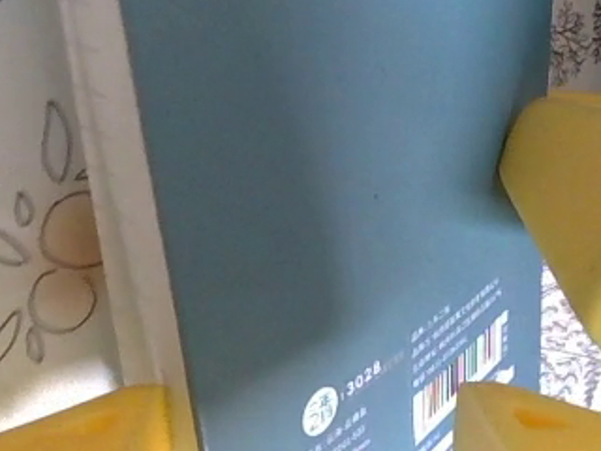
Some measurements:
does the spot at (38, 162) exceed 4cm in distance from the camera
Yep.

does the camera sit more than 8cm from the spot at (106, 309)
Yep.

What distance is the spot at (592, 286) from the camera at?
10.8cm.

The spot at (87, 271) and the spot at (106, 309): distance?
0.7cm.

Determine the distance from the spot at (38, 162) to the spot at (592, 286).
7.9cm.

